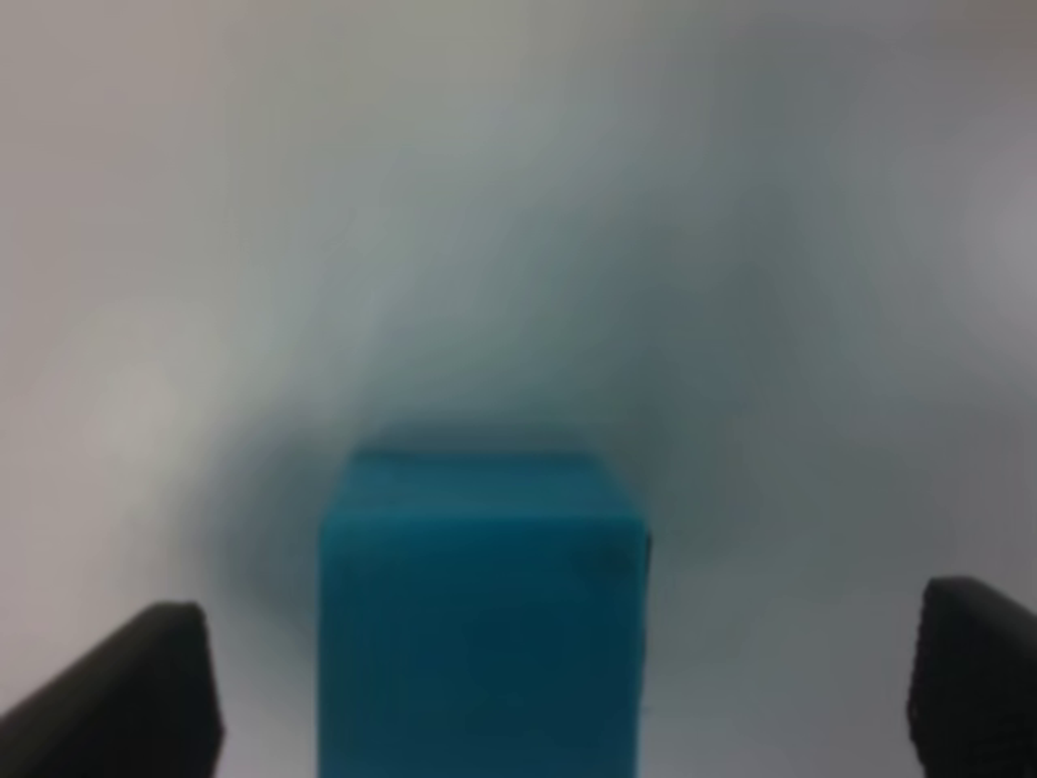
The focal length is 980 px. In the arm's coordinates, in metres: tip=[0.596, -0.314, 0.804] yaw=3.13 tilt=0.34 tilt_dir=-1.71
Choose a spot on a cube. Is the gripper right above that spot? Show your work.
Cube: at (478, 624)
Going straight down, the gripper lands at: (542, 636)
Error right in the picture ≈ -0.008 m
Error up in the picture ≈ 0.003 m
Picture right, in the arm's axes = (cos(yaw), sin(yaw)) = (cos(3.13), sin(3.13)) = (-1.000, 0.012)
Picture up, in the arm's axes = (-sin(yaw), cos(yaw)) = (-0.012, -1.000)
Move = error right * picture right + error up * picture up = -0.008 * (-1.000, 0.012) + 0.003 * (-0.012, -1.000) = (0.008, -0.003) m
New position = tip + move = (0.596, -0.314) + (0.008, -0.003) = (0.604, -0.317) m
Length of the move = sqrt(0.008^2 + (-0.003)^2) = 0.009 m
Lined up (within 0.02 m)? 0.009 < 0.02, so yes
